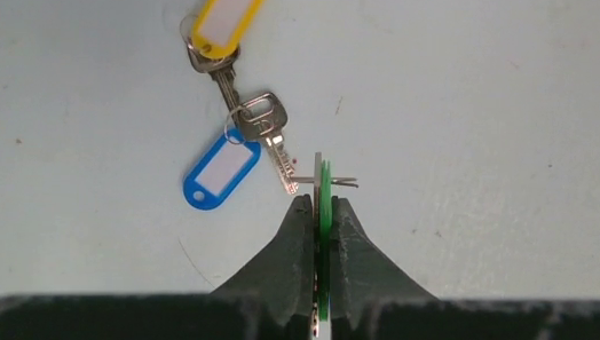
Prompt: For this image, determine the depth of the point at <415, 253>. Answer in a sentence.
Response: The distance from the camera to the point at <415, 253> comes out to 10.3 inches.

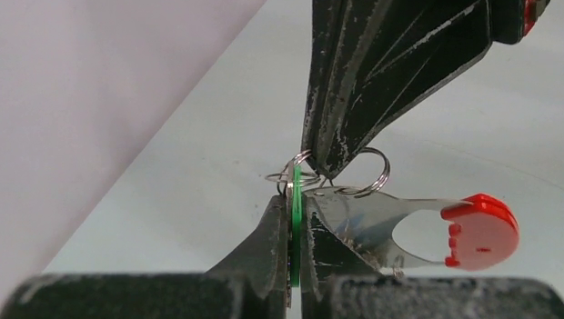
Prompt: For this image, determine the depth of the point at <92, 223>. Answer in a sentence.
Response: The distance from the camera to the point at <92, 223> comes out to 25.7 inches.

